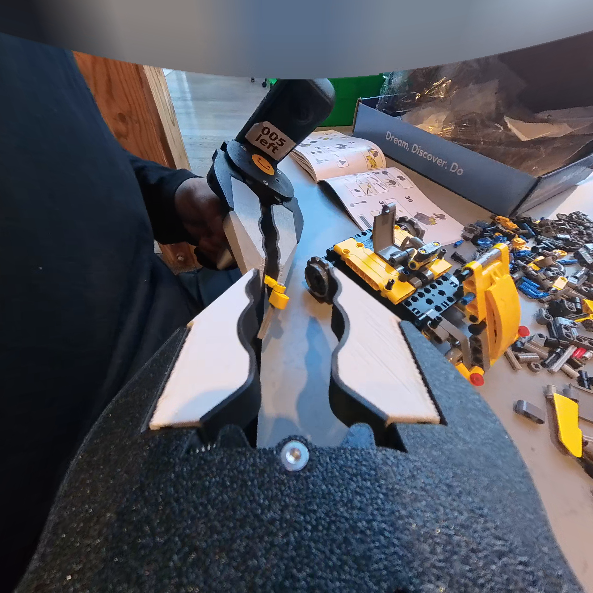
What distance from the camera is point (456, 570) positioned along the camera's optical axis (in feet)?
0.12

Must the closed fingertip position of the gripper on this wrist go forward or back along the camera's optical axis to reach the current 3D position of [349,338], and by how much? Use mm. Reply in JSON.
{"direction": "back", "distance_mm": 66}

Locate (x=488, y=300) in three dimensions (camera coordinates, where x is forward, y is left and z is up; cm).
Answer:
(15.4, -11.9, -0.3)

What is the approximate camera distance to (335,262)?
0.749 ft

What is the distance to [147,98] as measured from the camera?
71.7 cm

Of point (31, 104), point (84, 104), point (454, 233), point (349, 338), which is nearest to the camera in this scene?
point (349, 338)

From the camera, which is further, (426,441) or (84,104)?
(84,104)

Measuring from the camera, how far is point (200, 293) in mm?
340

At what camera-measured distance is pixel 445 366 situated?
0.08 m

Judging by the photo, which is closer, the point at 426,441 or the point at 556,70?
the point at 426,441

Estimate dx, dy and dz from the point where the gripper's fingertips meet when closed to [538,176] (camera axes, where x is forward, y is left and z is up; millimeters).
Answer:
(151, -296, 132)

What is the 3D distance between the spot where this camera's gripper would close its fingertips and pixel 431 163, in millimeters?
358

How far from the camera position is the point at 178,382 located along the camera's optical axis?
0.07 metres

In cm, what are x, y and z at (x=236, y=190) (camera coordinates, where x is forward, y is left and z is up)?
(19.3, 4.7, 8.2)

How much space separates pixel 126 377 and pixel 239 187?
0.16 m

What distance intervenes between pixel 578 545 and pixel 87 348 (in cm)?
28.9

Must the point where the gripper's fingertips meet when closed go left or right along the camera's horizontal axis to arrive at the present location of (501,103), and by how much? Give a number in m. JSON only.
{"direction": "right", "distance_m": 0.305}

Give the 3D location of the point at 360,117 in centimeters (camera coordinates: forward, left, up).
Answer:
(45.1, -11.6, 32.4)

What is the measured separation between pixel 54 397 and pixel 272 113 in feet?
0.80

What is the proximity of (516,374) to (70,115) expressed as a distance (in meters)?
0.37

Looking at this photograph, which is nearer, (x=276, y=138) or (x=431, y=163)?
(x=276, y=138)

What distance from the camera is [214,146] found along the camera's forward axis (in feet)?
7.19

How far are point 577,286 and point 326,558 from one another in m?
0.34

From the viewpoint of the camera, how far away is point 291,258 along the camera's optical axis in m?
0.20

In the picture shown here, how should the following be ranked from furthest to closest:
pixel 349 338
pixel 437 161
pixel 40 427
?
pixel 437 161
pixel 40 427
pixel 349 338

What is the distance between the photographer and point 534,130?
0.990 ft

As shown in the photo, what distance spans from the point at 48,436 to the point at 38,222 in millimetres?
107
